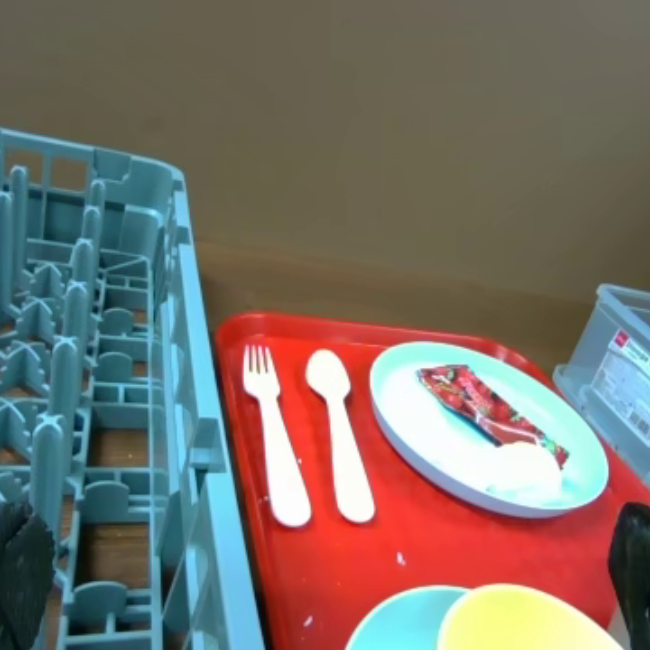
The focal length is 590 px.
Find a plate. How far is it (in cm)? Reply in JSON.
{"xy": [441, 443], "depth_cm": 41.2}
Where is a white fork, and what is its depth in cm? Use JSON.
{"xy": [260, 378], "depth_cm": 41.3}
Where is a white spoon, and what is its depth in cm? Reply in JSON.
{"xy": [327, 380], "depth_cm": 43.0}
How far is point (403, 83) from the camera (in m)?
0.574
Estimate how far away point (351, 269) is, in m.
0.648
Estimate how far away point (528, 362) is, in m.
0.537
